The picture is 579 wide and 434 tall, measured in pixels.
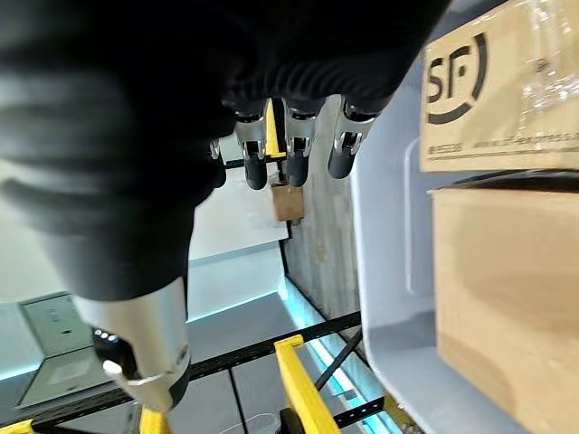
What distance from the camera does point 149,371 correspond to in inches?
3.19

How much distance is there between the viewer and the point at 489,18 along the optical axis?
0.811ft

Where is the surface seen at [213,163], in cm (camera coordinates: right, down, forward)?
(-1.5, -1.6, 6.8)

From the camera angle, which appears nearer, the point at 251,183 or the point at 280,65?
the point at 280,65

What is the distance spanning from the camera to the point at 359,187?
401 mm

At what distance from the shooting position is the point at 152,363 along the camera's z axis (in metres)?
0.08

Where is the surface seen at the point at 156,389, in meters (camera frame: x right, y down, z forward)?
(-0.036, 0.047, 0.085)

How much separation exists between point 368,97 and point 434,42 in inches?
11.82

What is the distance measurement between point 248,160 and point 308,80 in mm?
101

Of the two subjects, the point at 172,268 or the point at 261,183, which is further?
the point at 261,183

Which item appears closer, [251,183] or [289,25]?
[289,25]

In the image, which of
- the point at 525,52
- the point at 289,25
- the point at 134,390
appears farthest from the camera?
the point at 525,52

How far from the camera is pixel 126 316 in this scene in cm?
6.9

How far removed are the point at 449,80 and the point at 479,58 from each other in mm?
33

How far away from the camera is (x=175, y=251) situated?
6.7 centimetres

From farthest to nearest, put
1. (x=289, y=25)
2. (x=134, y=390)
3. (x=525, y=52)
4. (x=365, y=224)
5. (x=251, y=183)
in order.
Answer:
1. (x=365, y=224)
2. (x=525, y=52)
3. (x=251, y=183)
4. (x=134, y=390)
5. (x=289, y=25)

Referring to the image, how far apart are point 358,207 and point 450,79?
0.588ft

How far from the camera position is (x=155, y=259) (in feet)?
0.21

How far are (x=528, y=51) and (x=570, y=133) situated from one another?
0.07 metres

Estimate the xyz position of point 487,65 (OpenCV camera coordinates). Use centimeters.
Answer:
(19.3, -15.1, 25.8)

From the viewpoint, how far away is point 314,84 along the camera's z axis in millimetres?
71

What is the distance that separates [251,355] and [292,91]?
830 millimetres

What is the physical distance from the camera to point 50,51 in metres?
0.04
